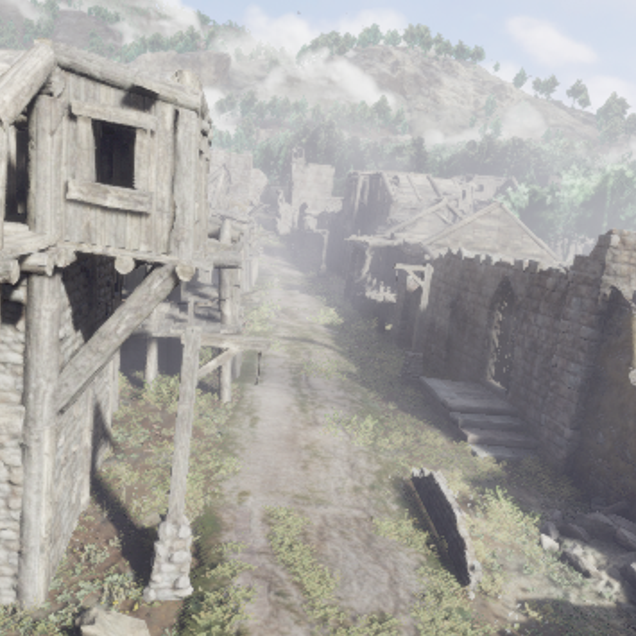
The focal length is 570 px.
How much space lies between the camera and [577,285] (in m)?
16.9

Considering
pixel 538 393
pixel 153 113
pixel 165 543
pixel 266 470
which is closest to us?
pixel 153 113

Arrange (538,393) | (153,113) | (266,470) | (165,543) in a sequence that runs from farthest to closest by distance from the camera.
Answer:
(538,393) → (266,470) → (165,543) → (153,113)

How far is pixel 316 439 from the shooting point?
1670 centimetres

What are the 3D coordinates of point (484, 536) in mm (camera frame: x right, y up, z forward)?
(3675, -4872, 13709)

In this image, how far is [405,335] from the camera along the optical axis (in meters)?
30.4

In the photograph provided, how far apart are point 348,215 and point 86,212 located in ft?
168

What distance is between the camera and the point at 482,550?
502 inches

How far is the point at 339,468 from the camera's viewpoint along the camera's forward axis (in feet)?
50.1

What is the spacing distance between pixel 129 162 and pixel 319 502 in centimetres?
906

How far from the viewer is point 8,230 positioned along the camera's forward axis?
8539 mm

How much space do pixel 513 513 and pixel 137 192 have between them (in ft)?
37.3

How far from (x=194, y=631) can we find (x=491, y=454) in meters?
10.6

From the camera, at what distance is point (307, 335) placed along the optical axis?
29019 mm

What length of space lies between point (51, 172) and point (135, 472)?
8117mm

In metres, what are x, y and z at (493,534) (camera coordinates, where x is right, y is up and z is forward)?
(3.91, -4.87, 13.83)

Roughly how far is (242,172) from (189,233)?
174ft

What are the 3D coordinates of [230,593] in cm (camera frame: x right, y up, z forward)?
(-157, -474, 1018)

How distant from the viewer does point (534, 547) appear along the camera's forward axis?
13.5 m

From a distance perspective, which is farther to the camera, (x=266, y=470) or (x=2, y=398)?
(x=266, y=470)

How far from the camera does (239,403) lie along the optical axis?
18.5 m

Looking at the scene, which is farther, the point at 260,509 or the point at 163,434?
the point at 163,434

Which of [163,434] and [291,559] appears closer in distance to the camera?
[291,559]
